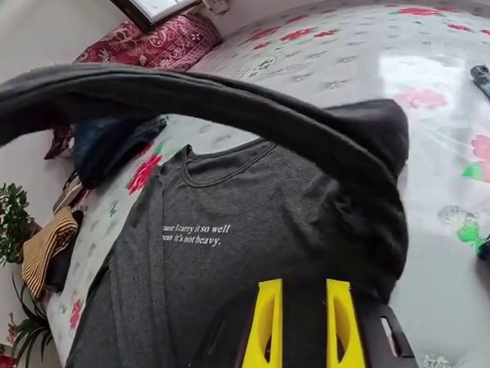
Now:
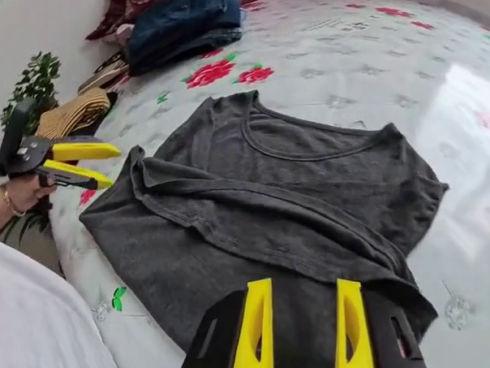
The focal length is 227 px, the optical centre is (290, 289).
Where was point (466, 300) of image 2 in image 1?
[440, 352]
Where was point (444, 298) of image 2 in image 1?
hidden
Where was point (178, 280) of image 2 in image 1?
out of view
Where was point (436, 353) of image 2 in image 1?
out of view
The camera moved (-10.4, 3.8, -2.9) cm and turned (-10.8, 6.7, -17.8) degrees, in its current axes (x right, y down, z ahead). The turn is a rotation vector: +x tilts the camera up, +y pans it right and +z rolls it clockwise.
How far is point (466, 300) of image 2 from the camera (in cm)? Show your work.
Match in image 1: (440, 352)
Lens distortion: too large to triangulate
Estimated depth ≈ 20.3 cm
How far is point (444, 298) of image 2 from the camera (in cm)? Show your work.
Match in image 1: hidden, so can't triangulate
Estimated depth ≈ 20.8 cm
